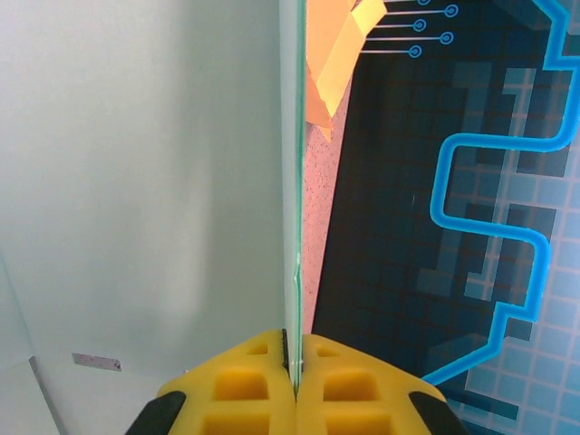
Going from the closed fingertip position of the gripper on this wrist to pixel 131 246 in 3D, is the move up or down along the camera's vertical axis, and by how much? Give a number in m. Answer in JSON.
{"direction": "up", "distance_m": 0.027}

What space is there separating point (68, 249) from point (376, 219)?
1.516 feet

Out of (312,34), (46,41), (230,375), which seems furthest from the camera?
(312,34)

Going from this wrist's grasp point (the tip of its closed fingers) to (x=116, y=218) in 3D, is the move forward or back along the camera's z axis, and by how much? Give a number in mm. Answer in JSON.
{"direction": "forward", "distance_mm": 20}

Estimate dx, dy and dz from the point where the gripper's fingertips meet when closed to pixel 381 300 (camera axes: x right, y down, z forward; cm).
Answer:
(13.5, 8.4, 43.9)

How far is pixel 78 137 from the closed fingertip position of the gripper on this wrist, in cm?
8.9

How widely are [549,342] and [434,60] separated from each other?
0.41 m

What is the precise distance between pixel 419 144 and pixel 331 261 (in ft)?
0.71

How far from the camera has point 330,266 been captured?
1.836ft

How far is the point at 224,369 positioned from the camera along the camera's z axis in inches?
2.80

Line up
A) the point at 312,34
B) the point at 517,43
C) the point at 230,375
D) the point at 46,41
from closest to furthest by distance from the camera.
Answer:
the point at 230,375
the point at 46,41
the point at 312,34
the point at 517,43

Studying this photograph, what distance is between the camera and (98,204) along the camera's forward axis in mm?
112

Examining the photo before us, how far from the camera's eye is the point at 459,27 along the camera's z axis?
484 mm

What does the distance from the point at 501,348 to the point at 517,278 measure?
0.318ft

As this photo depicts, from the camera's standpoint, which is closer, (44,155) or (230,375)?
(230,375)

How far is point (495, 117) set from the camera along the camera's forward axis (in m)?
0.47

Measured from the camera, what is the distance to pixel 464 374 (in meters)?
0.49

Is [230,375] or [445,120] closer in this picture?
[230,375]

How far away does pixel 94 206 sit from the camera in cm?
11.2

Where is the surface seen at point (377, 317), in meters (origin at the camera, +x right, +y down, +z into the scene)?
(0.130, 0.146, 0.534)

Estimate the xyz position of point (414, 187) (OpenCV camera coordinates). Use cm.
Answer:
(17.8, -4.9, 51.1)

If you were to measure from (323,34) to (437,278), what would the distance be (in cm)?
35.3

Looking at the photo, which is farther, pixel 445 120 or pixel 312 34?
pixel 445 120

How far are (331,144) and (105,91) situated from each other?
0.42m

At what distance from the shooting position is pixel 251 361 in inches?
2.92

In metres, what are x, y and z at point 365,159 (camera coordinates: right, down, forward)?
(0.112, -0.092, 0.536)

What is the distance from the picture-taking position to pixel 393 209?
523mm
